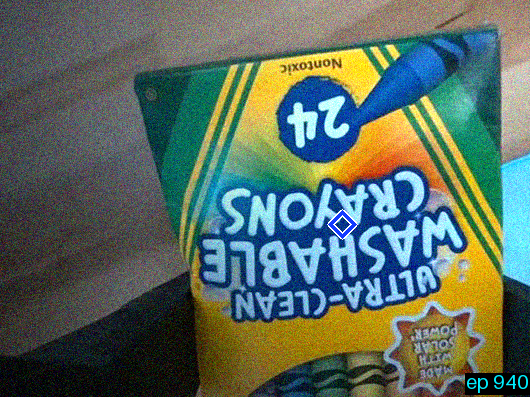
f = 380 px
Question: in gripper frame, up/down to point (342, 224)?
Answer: up 3 centimetres

